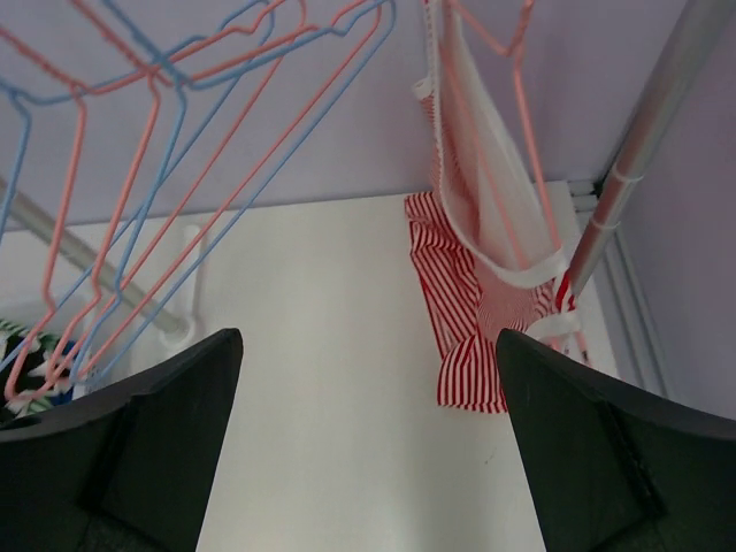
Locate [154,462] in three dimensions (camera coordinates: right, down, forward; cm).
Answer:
(-4.5, 3.7, 9.1)

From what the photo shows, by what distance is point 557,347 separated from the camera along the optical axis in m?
0.300

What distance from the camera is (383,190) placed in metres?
0.731

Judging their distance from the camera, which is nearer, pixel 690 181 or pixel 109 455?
pixel 109 455

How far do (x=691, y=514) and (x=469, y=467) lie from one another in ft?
1.713

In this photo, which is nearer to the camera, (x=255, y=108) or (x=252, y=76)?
(x=252, y=76)

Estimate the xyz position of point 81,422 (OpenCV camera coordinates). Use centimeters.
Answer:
(-4.9, 2.4, 7.5)

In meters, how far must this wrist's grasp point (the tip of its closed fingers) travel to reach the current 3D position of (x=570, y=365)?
0.064

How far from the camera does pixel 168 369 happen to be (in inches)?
4.18

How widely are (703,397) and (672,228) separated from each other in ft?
0.688

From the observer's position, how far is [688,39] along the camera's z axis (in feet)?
0.827

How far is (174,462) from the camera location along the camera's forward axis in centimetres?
10.0

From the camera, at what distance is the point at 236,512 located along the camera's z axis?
54.7cm

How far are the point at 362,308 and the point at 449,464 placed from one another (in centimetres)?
23.6

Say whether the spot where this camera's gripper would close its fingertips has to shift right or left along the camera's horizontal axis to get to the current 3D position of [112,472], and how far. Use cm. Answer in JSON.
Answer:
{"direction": "left", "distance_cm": 4.3}

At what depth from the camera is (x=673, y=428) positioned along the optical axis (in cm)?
6.8

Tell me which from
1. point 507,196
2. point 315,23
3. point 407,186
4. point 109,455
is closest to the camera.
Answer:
point 109,455

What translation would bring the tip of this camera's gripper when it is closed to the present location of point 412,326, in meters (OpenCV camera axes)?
(0.057, 0.043, 0.481)

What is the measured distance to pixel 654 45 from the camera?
1.666 feet

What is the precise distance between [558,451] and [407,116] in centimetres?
55.4

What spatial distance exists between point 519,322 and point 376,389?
0.889 feet

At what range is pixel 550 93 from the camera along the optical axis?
565 mm

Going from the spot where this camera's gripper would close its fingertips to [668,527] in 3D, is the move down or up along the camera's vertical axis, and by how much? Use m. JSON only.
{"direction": "down", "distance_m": 0.017}

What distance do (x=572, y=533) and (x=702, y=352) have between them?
1.823ft

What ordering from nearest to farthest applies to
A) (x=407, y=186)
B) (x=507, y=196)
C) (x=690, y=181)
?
(x=507, y=196)
(x=690, y=181)
(x=407, y=186)

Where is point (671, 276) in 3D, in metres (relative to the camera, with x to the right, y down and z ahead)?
(0.386, -0.006, 0.577)

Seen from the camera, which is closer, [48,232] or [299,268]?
[48,232]
